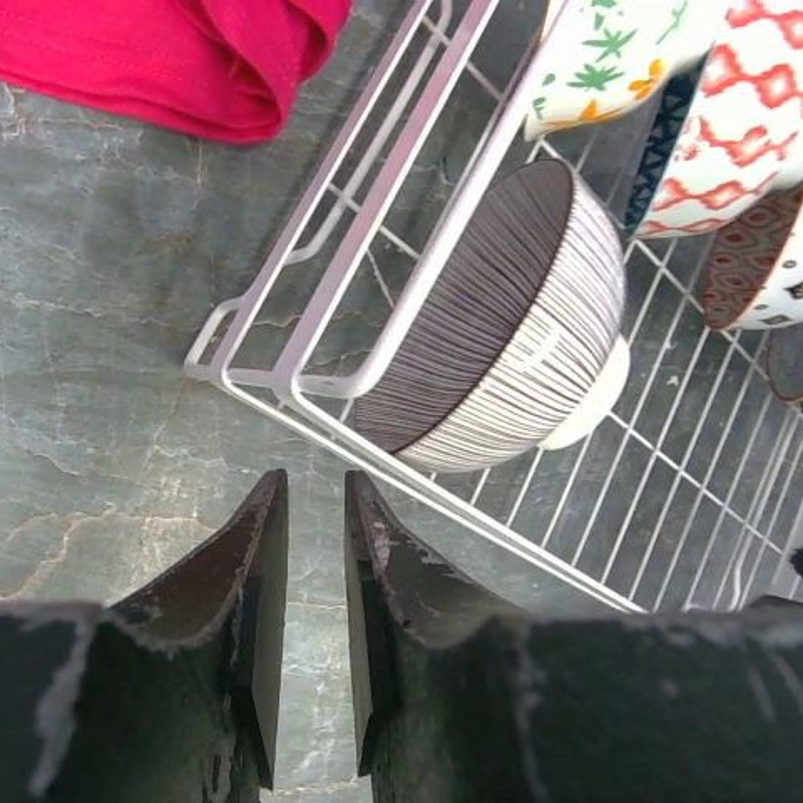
Prompt: Along the gripper's pointing direction, how far is the fingertip plane from the bowl seen at x=506, y=350 in m? Leave out the unit.
Response: 0.036

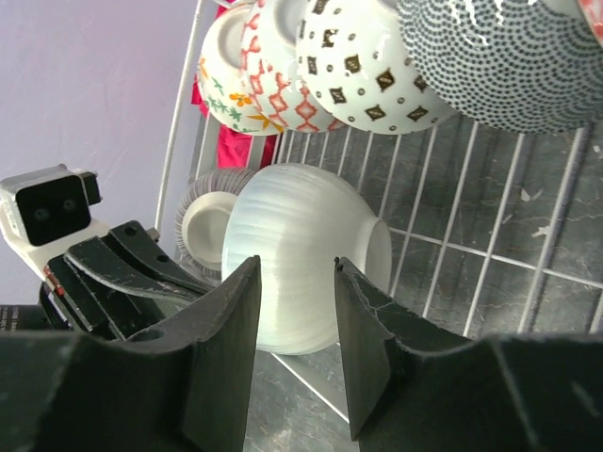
Prompt: Along the gripper's pointing direction, how far is the fingertip plane from the white bowl seen at x=227, y=99 in m? Leave out the unit.
Response: 0.197

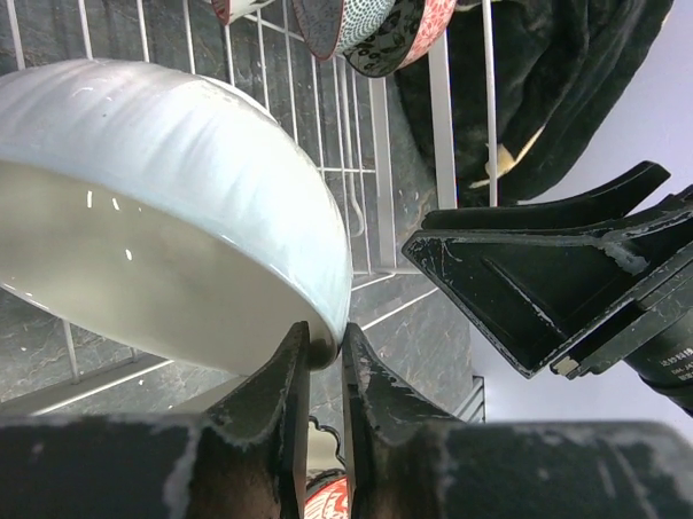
Prompt: Along the gripper's pointing direction, how far is the fingertip plane from the patterned bowl seen at x=413, y=25 in m? Leave out the unit.
Response: 0.197

